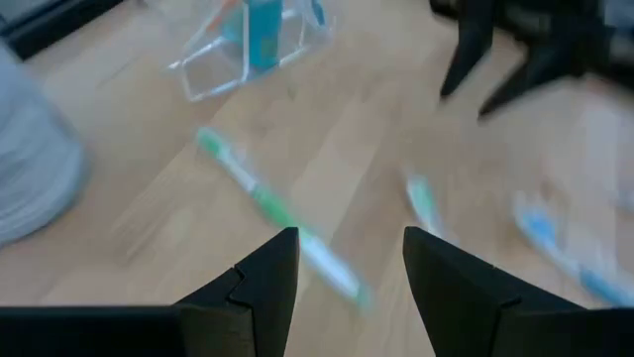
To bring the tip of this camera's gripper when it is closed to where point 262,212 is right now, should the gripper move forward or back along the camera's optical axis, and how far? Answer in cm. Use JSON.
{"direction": "forward", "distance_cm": 13.7}

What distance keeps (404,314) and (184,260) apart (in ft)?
0.525

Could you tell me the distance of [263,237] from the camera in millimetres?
238

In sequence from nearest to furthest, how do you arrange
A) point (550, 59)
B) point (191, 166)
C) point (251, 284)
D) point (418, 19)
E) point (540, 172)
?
point (251, 284)
point (550, 59)
point (191, 166)
point (540, 172)
point (418, 19)

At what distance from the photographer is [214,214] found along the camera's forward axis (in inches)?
9.42

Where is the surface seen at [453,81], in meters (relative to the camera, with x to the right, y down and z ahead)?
(0.101, -0.075, 0.240)

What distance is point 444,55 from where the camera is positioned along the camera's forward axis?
0.376 metres

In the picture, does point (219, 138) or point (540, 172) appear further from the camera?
point (540, 172)

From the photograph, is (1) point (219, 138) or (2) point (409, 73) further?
(2) point (409, 73)

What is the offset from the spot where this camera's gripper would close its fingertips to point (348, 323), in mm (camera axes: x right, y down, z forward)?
(10, 79, 111)

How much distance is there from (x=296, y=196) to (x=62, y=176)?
0.518ft

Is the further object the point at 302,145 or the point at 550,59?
the point at 302,145

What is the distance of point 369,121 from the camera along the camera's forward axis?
30.8 cm

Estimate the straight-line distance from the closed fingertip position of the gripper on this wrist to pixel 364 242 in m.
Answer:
0.145

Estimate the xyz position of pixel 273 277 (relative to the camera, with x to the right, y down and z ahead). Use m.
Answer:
(-0.010, 0.022, 0.073)

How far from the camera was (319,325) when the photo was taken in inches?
8.53

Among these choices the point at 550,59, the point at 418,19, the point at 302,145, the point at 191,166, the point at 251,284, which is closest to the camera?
the point at 251,284

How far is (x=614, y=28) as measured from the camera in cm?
20.2

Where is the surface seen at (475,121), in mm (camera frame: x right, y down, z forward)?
(163, -63, 334)

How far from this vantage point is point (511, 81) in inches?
8.61

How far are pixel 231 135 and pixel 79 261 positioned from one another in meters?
0.139

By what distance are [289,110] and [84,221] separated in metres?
0.181

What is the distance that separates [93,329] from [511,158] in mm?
360

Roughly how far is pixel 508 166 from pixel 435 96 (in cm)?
10.1

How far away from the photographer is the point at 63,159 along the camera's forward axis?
20.5cm

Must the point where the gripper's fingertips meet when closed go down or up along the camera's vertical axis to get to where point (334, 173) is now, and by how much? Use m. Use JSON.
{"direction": "up", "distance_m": 0.026}

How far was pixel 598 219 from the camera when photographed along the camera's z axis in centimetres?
30.2
